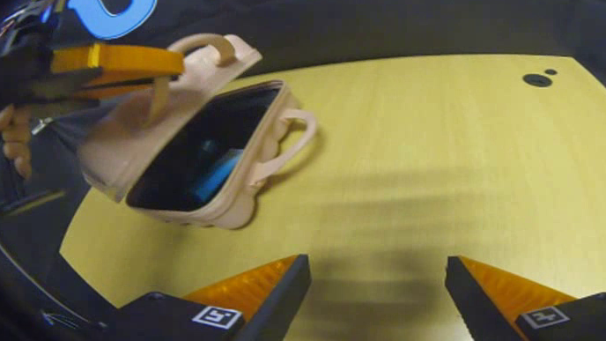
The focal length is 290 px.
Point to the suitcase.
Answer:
(194, 144)

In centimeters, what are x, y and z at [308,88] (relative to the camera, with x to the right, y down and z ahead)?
(0.6, -18.9, 55.5)

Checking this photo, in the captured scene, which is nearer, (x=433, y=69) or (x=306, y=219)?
(x=306, y=219)

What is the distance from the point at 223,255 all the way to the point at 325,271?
15.1cm

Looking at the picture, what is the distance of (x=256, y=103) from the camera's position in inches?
19.70

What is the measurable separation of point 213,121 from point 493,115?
516mm

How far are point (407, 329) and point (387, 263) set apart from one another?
0.269 ft

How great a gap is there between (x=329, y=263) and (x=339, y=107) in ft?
0.99

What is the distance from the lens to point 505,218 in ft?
0.79

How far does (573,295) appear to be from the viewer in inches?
5.89

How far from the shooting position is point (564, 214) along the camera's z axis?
0.679 feet

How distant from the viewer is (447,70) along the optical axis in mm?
444

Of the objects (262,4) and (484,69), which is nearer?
(484,69)

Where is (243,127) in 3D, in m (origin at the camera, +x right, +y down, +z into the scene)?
(-0.114, -0.089, 0.518)

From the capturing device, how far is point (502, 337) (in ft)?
0.20

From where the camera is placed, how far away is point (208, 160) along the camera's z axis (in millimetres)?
493

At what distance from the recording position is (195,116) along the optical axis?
528 millimetres
